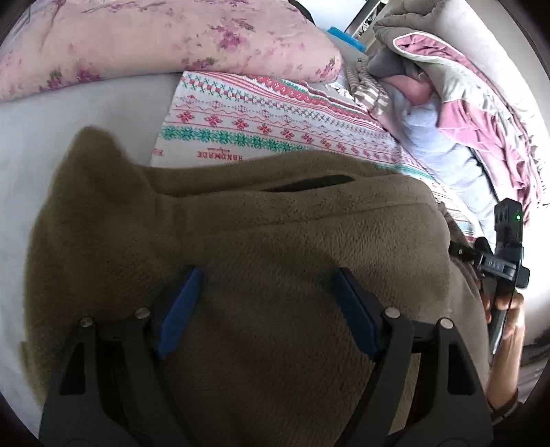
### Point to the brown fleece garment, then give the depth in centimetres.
x=257, y=247, 12.2 centimetres

